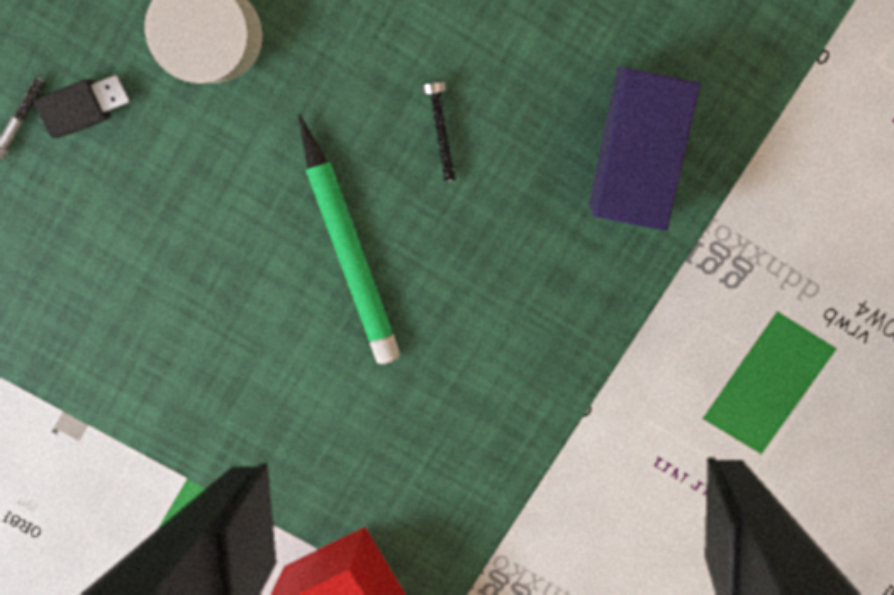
Input: How far am I from the cap located at (202, 33), measured at the fingertips?
Output: 310 mm
Input: How far am I from the bolt located at (21, 116), measured at the fingertips?
Output: 361 mm
Input: How far am I from the USB stick located at (80, 105), measured at the fingertips?
Output: 343 mm
Input: How far am I from the bolt located at (440, 126), measured at the fingertips?
Output: 294 mm
Input: How far am I from the block located at (643, 148), measured at the fingertips?
Output: 265 mm
Input: How far am I from the pen located at (348, 250), measured at the fingertips?
Output: 295 mm
Input: What left-right shift would put the TCP in line with pixel (5, 450)?
Output: Left: 240 mm
